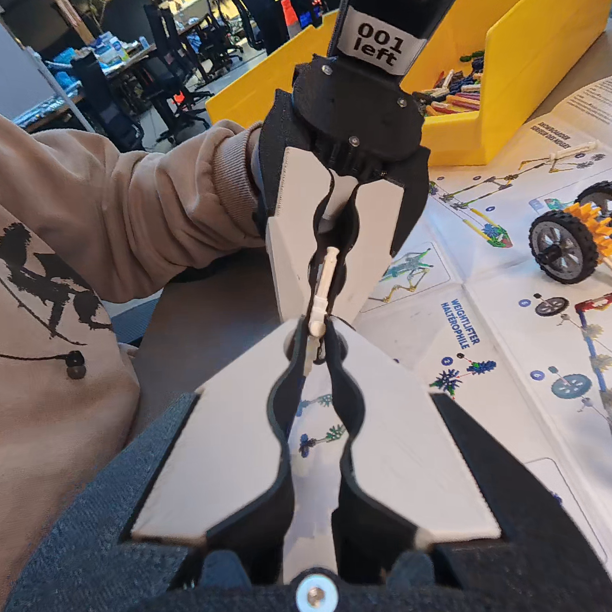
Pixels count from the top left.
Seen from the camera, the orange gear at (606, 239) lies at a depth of 20.8 centimetres.
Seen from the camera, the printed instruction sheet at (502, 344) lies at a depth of 21.5 centimetres.
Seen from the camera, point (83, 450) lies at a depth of 26.4 centimetres.
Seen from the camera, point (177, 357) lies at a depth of 35.3 centimetres.
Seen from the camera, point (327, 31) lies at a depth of 70.4 centimetres.
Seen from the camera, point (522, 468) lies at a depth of 6.9 centimetres.
